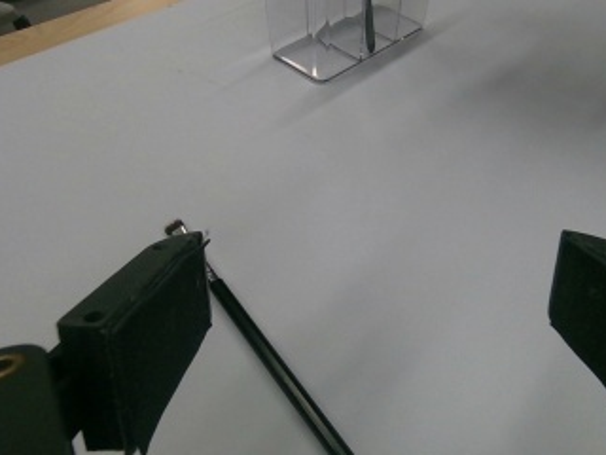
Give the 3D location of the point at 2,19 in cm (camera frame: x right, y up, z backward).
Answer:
(-102.5, 71.2, -148.4)

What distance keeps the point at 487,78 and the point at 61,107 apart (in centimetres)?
30.4

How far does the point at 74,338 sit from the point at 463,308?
0.164 metres

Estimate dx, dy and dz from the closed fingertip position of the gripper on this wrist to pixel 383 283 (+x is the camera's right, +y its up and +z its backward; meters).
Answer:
(0.019, -0.021, -0.084)

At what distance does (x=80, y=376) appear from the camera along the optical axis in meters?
0.063

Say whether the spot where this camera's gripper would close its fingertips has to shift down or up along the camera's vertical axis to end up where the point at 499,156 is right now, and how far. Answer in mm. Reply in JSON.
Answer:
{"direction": "up", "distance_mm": 50}

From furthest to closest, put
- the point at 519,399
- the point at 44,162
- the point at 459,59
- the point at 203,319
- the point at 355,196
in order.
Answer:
the point at 459,59 > the point at 44,162 > the point at 355,196 > the point at 519,399 > the point at 203,319

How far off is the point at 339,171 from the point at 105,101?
0.574ft

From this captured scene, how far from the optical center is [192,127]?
0.894ft

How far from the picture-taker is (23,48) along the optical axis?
0.377m

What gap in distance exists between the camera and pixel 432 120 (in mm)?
268

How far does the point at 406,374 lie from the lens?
168 mm

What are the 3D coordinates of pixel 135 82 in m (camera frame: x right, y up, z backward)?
(-0.121, 0.106, -0.307)

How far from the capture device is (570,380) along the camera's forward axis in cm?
16.1

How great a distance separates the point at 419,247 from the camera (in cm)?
20.7

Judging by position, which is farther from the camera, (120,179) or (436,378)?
(120,179)

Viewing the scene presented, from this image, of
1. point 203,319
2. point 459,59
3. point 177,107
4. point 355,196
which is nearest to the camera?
point 203,319

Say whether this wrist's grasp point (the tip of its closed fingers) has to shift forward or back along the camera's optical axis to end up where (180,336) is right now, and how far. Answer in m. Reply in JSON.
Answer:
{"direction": "back", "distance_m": 0.030}

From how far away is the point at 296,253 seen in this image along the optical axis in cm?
20.8

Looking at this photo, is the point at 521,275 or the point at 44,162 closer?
the point at 521,275

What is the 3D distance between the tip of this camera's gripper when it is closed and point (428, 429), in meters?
0.088

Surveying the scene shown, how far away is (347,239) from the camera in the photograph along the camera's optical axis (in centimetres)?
21.2

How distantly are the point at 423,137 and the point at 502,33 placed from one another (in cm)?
16.3

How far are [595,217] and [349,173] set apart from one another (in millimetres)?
139

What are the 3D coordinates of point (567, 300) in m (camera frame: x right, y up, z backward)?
(0.059, -0.016, -0.086)

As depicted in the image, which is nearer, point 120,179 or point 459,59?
point 120,179

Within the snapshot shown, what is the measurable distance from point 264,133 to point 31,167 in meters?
0.139
